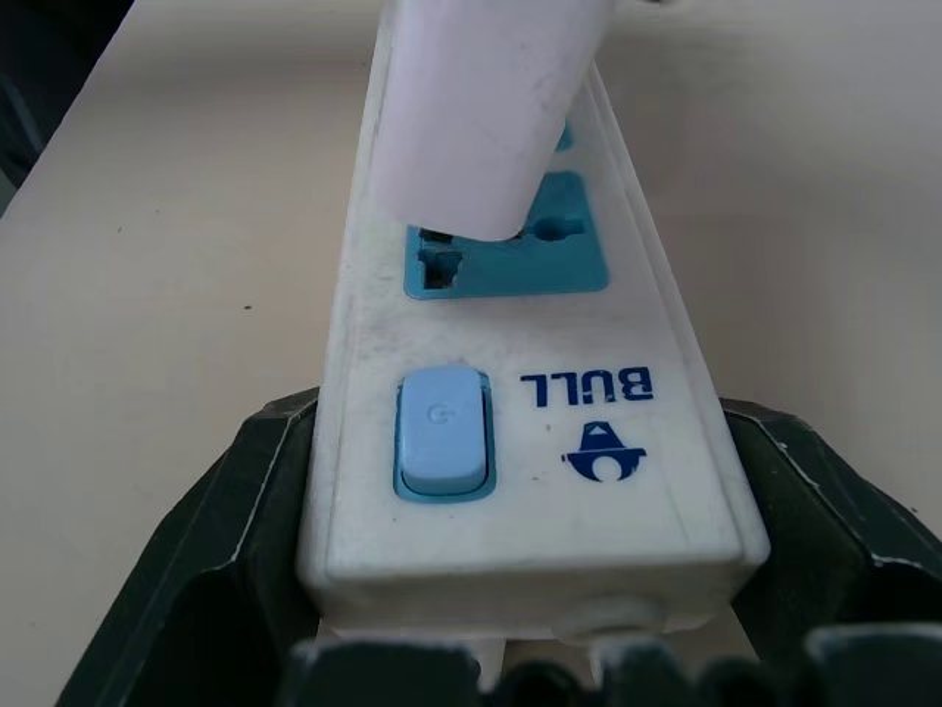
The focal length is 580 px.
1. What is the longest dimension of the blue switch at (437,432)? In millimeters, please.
around 18 millimeters
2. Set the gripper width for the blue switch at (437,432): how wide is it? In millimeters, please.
around 12 millimeters
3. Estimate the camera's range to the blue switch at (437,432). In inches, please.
around 2.8 inches
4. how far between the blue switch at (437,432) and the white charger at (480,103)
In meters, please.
around 0.039 meters
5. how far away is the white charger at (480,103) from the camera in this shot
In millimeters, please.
around 67 millimeters
